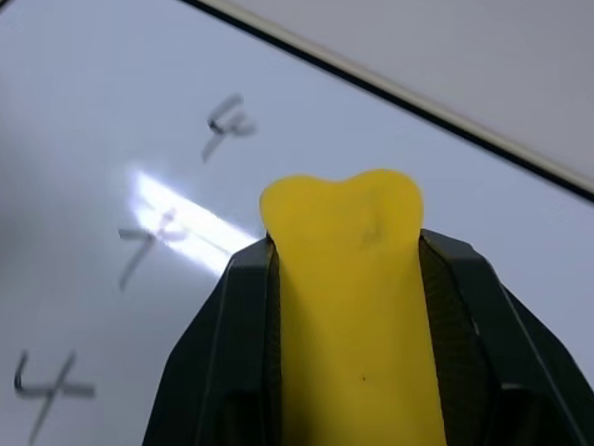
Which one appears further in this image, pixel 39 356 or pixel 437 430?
pixel 39 356

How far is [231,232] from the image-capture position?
162mm

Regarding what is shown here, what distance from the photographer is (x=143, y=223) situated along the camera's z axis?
16.6 centimetres

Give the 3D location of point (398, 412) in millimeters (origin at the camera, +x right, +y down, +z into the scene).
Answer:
(17, 32, 83)

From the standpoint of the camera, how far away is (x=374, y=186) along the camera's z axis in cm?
10.3

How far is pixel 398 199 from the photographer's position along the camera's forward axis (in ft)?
0.333

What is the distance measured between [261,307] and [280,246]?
2.5 centimetres

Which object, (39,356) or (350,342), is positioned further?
(39,356)

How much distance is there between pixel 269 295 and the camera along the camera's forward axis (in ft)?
0.259

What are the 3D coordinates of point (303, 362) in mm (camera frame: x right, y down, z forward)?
(1, 25, 89)

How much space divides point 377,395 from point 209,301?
33 millimetres

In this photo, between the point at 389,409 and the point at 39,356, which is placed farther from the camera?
the point at 39,356

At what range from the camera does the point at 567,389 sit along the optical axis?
62mm

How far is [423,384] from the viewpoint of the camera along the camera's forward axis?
0.276ft

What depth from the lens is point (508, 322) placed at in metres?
0.069

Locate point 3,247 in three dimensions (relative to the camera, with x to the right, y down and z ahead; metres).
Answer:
(-0.099, 0.008, 0.166)

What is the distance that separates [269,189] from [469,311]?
48mm

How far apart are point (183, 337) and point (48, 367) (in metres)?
0.106

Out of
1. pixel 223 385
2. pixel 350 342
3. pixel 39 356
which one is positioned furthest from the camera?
pixel 39 356

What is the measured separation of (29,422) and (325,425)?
108mm

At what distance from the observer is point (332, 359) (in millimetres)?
89

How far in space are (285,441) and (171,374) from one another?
2.8cm

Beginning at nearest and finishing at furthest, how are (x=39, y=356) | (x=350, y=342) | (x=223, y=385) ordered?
(x=223, y=385) → (x=350, y=342) → (x=39, y=356)
